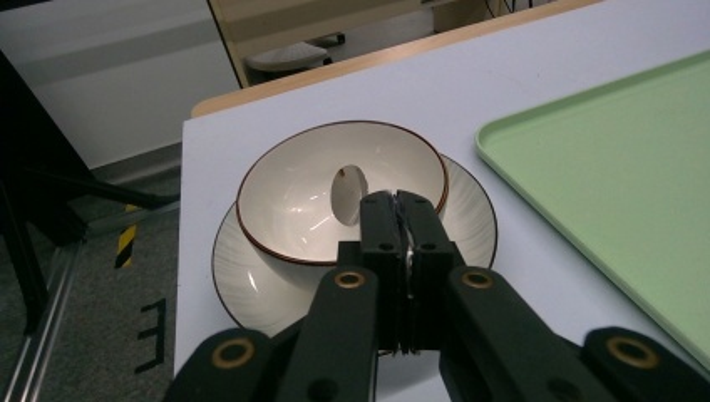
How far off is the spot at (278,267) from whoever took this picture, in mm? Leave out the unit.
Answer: 179
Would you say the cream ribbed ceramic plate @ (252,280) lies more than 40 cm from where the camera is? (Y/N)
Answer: N
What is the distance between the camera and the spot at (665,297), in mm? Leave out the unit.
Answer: 198
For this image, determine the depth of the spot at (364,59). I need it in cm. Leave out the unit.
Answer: 53.4
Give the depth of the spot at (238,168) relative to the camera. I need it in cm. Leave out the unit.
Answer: 34.3
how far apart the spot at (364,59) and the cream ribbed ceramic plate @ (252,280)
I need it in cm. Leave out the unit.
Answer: 41.0
